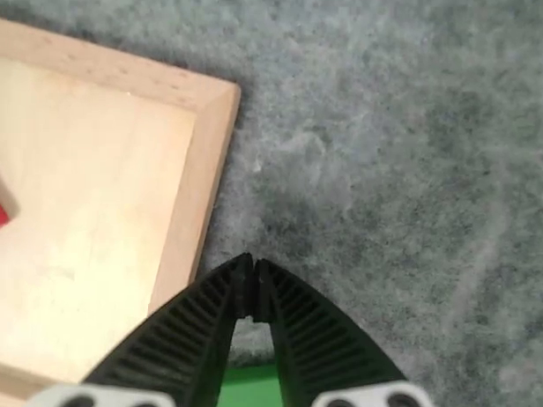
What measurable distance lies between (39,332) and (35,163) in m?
0.055

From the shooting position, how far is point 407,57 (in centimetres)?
11.5

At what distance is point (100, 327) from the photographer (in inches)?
5.15

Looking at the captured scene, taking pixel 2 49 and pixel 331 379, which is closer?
pixel 331 379

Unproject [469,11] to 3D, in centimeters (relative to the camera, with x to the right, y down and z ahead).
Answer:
(5.7, -5.5, 11.3)

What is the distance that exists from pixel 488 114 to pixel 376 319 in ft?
0.231

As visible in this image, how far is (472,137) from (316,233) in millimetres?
54

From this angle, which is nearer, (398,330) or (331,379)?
(331,379)

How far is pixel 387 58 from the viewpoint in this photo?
11.6cm

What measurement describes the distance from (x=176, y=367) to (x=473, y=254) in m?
0.092

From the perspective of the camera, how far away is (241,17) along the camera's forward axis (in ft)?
0.389

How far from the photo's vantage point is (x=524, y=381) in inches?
4.84

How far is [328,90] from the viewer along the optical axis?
117 millimetres

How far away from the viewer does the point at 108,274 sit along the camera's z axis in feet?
0.422

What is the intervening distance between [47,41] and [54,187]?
1.68 inches

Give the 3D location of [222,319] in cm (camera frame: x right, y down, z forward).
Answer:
(-1.2, 2.9, 9.9)

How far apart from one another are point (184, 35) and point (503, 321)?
0.431ft

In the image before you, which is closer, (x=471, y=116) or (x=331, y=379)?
(x=331, y=379)

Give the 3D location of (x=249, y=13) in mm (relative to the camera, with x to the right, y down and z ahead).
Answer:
(-6, -56, 118)

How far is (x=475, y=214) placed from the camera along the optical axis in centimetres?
11.8

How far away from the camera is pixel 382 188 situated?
12.0 cm
